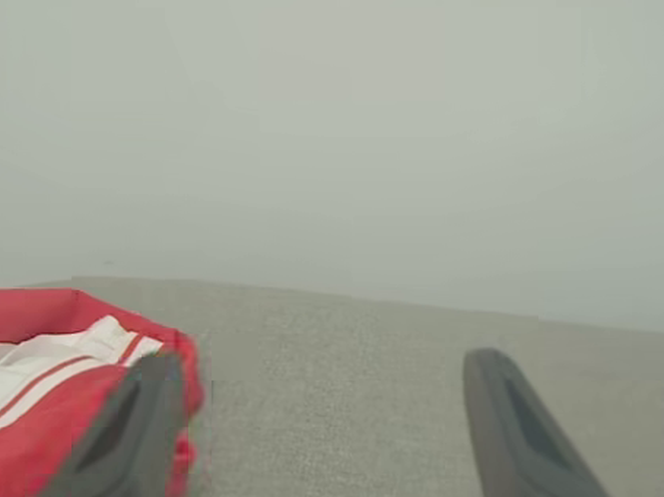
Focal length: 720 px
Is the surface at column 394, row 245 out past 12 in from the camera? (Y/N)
Y.
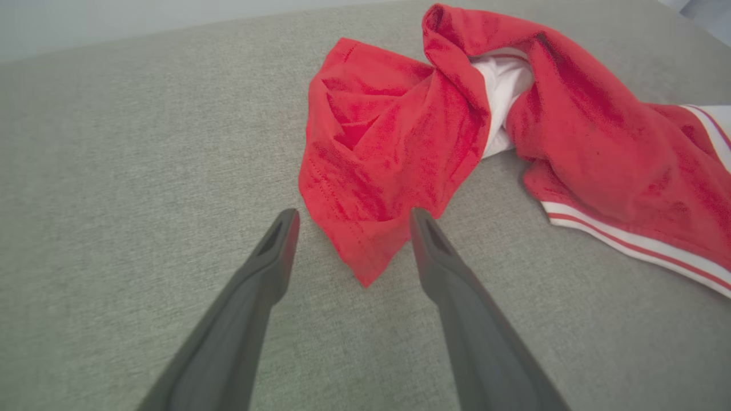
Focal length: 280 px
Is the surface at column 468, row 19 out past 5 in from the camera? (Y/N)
Y.
